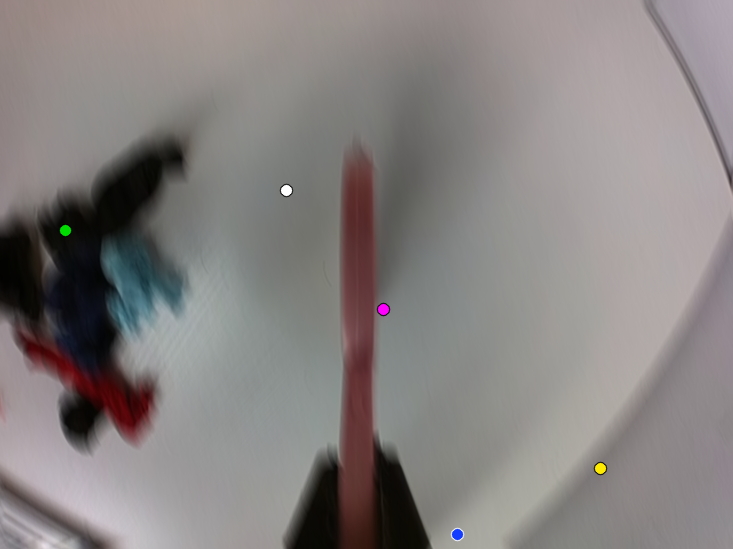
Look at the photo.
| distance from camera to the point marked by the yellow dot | 360 millimeters |
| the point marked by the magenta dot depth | 251 millimeters |
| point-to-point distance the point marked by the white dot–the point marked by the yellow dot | 445 millimeters |
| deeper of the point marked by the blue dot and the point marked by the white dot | the point marked by the blue dot |
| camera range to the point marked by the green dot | 180 millimeters |
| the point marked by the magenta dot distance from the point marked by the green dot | 201 millimeters |
